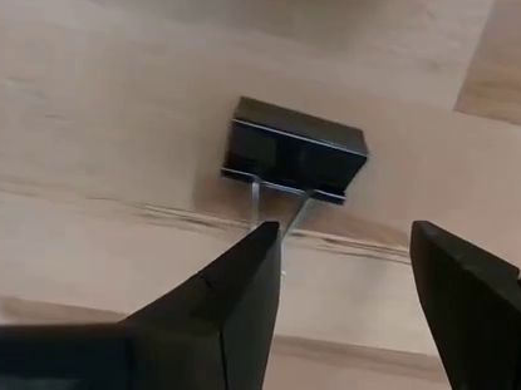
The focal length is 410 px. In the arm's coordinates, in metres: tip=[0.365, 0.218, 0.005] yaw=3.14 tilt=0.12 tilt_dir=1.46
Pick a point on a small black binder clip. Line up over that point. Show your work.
Small black binder clip: at (295, 149)
Where the gripper would land: (350, 209)
Offset right in the picture ≈ -0.015 m
Offset up in the picture ≈ 0.023 m
Picture right, in the arm's axes = (cos(yaw), sin(yaw)) = (cos(3.14), sin(3.14)) = (-1.000, 0.002)
Picture up, in the arm's axes = (-sin(yaw), cos(yaw)) = (-0.002, -1.000)
Move = offset right · picture right + offset up · picture up = -0.015 · (-1.000, 0.002) + 0.023 · (-0.002, -1.000) = (0.015, -0.023) m
Target = tip + move = (0.365, 0.218) + (0.015, -0.023) = (0.380, 0.195) m
Distance to move = √(0.015² + (-0.023)²) = 0.027 m
Lined up to begin with (within 0.02 m)? 0.027 ≥ 0.02, so no
